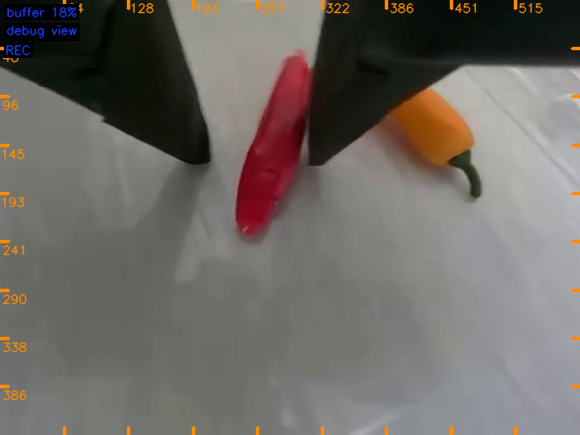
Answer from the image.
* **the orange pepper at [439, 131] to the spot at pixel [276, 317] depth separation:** 1.1 in
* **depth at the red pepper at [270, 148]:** 3.8 in
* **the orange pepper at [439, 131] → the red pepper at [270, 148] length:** 1.9 in
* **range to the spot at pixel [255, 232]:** 3.6 in
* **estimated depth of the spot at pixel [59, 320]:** 2.9 in
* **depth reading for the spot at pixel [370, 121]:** 3.0 in
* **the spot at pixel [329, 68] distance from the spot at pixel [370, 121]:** 0.5 in
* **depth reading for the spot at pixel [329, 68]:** 3.0 in
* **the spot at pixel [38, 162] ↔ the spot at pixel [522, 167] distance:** 5.2 in
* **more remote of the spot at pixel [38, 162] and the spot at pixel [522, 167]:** the spot at pixel [522, 167]
